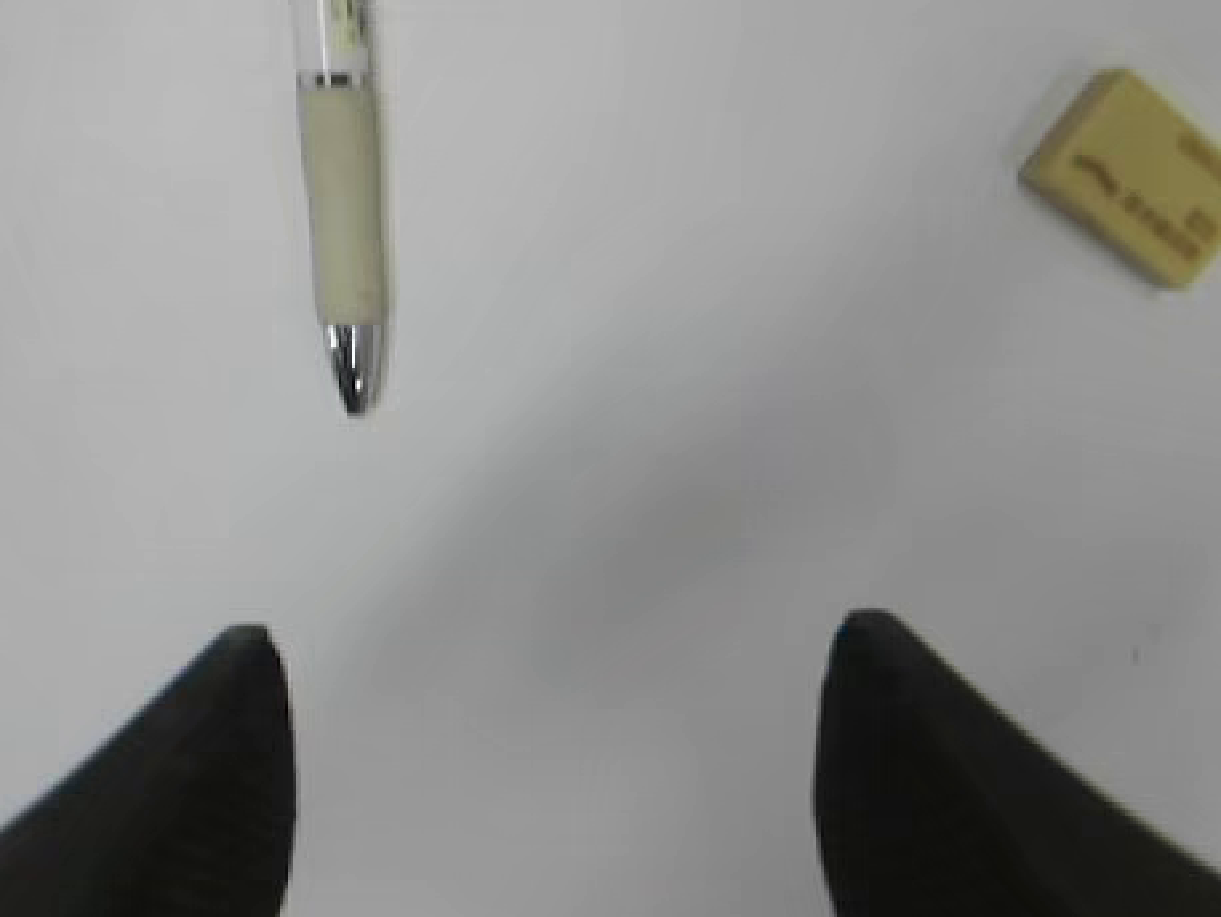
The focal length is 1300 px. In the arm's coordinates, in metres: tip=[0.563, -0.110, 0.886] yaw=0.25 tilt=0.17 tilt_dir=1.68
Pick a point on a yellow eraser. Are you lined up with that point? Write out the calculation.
Yellow eraser: pixel (1123, 163)
Going straight down, the gripper lands at: (536, 433)
Gap right in the picture ~ 0.093 m
Gap up in the picture ~ 0.046 m
Picture right, in the arm's axes = (cos(yaw), sin(yaw)) = (cos(0.25), sin(0.25)) = (0.969, 0.247)
Picture up, in the arm's axes = (-sin(yaw), cos(yaw)) = (-0.247, 0.969)
Move = gap right * picture right + gap up * picture up = 0.093 * (0.969, 0.247) + 0.046 * (-0.247, 0.969) = (0.079, 0.068) m
Goal = tip + move = (0.563, -0.110) + (0.079, 0.068) = (0.642, -0.042) m
Distance to move = sqrt(0.079**2 + 0.068**2) = 0.104 m
Lined up (within 0.02 m)? 0.104 >= 0.02, so no
